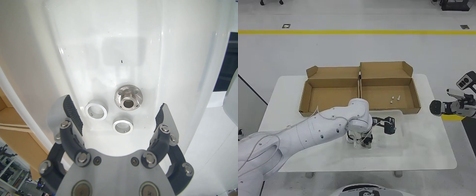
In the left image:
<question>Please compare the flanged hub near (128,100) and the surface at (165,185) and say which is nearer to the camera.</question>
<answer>surface at (165,185)</answer>
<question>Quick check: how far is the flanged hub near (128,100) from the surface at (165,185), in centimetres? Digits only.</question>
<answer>12.9</answer>
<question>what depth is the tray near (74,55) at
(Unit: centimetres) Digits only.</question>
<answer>15.3</answer>
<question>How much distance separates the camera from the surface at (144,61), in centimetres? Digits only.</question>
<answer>14.8</answer>
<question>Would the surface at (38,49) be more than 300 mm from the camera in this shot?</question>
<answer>No.</answer>
